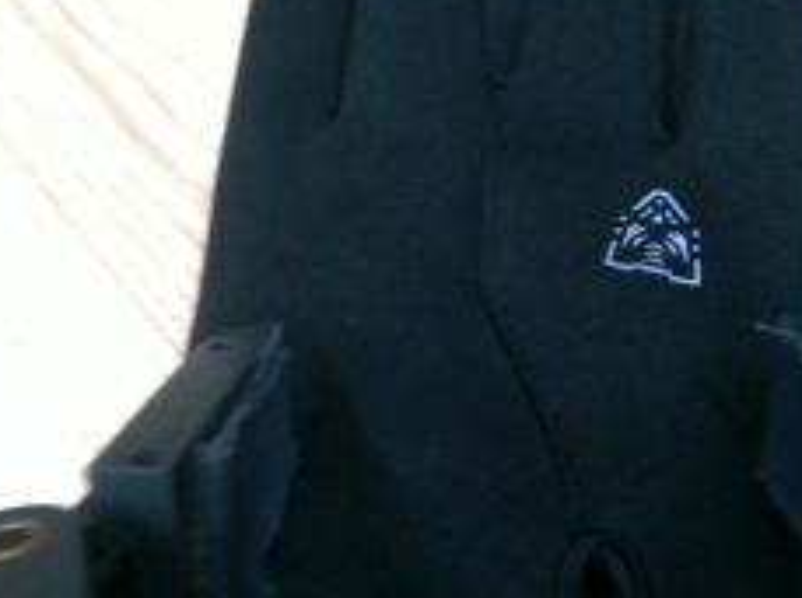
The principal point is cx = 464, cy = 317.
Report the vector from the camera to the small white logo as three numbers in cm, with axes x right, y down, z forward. (2.5, -1.0, 10.1)
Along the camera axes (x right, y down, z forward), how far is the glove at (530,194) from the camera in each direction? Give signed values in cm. (0.9, -1.7, 10.4)
